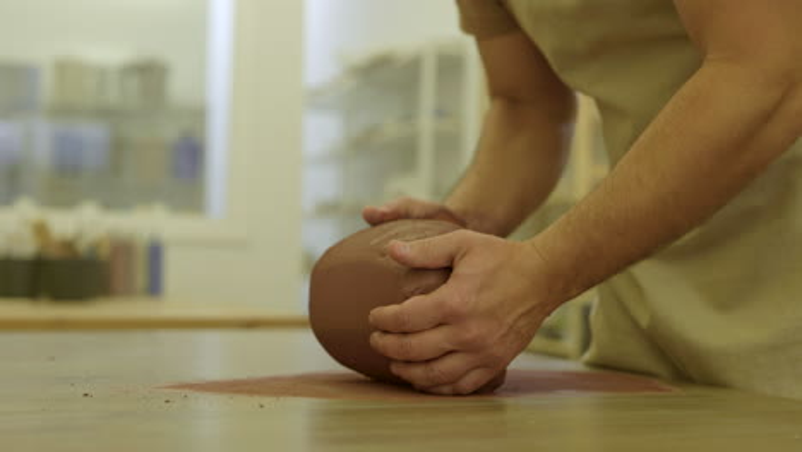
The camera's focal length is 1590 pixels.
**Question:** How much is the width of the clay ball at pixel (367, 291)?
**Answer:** roughly 14.5 cm

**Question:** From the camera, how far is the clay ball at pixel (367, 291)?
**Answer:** roughly 145.3 cm

